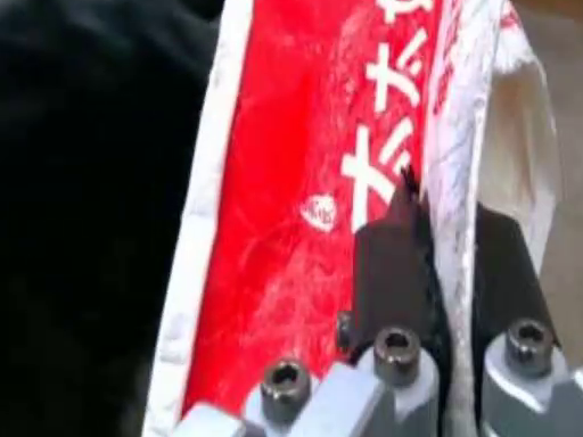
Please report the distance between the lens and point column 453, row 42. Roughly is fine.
5 inches
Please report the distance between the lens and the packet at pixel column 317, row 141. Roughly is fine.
6 inches
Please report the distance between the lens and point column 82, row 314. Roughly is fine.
14 inches
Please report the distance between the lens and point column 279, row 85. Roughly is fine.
6 inches
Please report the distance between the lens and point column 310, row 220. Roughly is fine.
6 inches
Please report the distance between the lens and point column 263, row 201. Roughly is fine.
6 inches
